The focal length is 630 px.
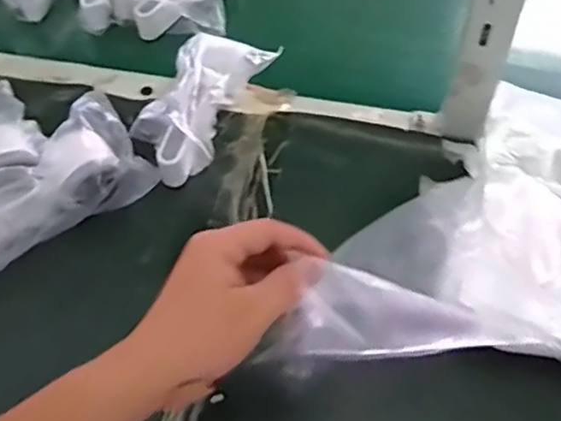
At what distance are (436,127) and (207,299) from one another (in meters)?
0.346

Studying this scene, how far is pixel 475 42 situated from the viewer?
20.44 inches

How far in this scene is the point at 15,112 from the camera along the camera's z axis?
57.2 cm

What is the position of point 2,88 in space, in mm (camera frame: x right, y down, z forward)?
(-247, -112, 568)

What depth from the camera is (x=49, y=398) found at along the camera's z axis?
37.3cm

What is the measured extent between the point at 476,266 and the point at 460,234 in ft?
0.085

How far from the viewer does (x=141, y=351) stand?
0.380 meters

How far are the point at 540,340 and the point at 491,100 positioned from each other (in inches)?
8.49

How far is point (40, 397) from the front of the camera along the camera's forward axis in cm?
37.3

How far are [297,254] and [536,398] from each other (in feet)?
0.716

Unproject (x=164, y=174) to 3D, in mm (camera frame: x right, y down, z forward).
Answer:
(-106, -37, 596)

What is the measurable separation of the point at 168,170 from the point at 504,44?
32.4 centimetres

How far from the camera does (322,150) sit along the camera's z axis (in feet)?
2.001

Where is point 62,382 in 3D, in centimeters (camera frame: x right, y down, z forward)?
(-11.8, 9.0, 37.5)

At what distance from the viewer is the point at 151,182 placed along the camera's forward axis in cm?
59.4

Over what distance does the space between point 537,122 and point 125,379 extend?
1.278 feet

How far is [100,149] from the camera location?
55.0 centimetres

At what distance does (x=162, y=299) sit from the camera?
1.263ft
